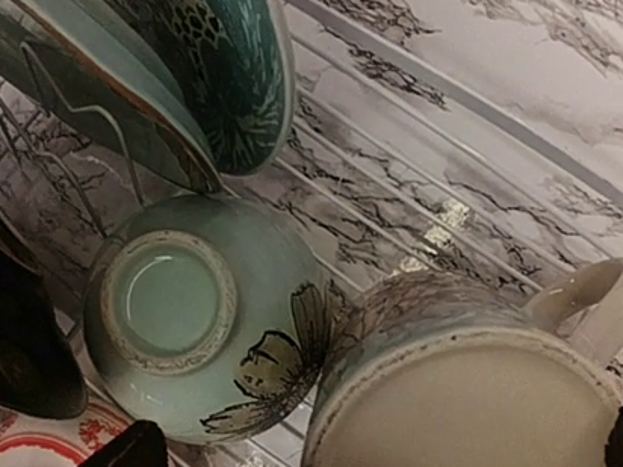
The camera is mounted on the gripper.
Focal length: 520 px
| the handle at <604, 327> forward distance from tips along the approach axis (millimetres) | 48 |
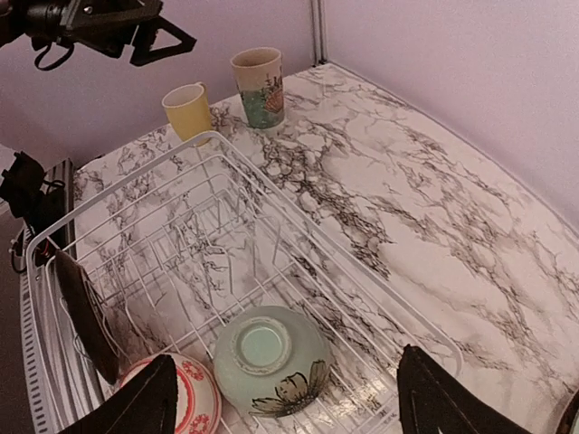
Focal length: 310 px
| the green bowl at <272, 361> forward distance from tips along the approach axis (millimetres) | 101 |
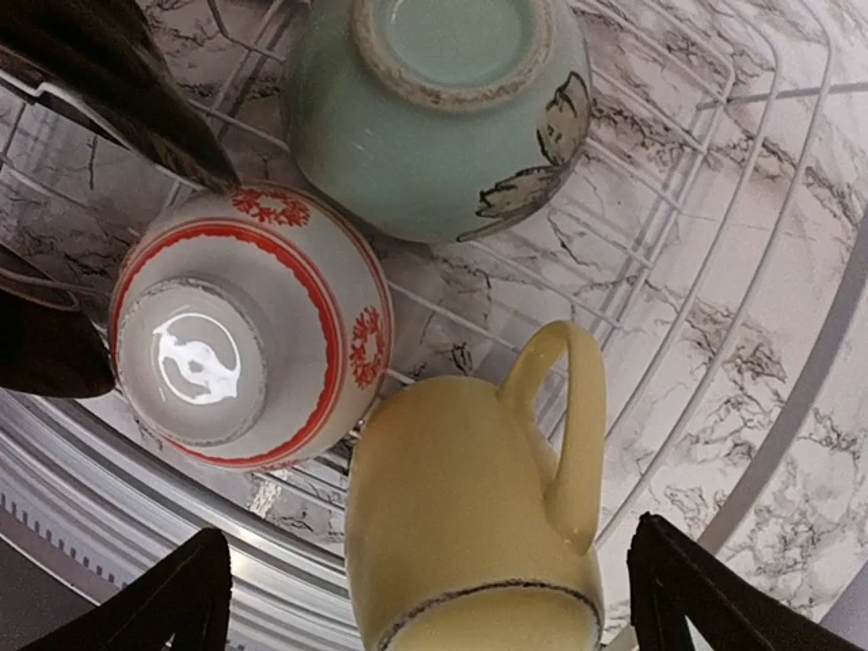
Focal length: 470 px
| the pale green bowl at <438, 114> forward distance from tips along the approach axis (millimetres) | 62 |
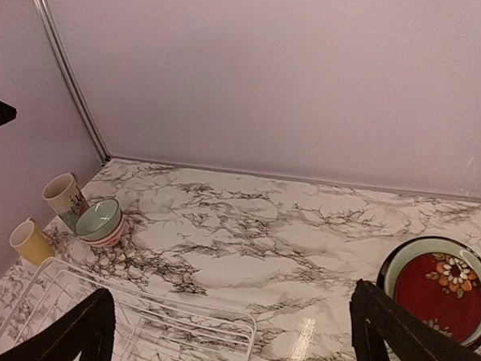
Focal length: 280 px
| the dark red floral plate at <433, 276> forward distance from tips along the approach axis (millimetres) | 155 |
